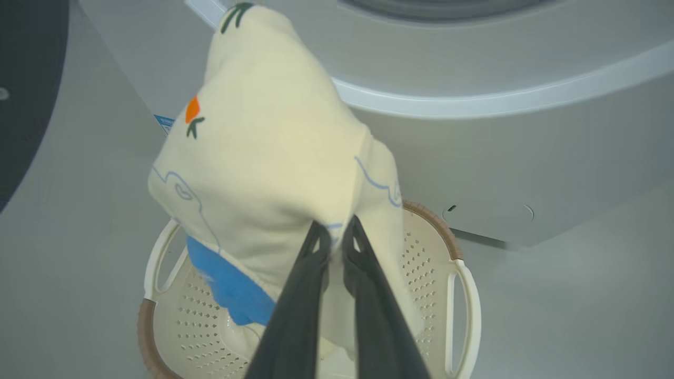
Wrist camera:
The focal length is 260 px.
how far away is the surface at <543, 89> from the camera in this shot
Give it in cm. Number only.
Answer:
21.3
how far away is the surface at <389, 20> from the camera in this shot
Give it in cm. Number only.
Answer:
21.7
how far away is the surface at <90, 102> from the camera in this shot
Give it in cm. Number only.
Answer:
51.8
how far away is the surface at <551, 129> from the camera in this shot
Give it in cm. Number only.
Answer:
22.6
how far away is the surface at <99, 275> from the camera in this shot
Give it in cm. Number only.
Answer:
34.9
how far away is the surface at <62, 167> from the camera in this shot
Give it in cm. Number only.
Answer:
43.4
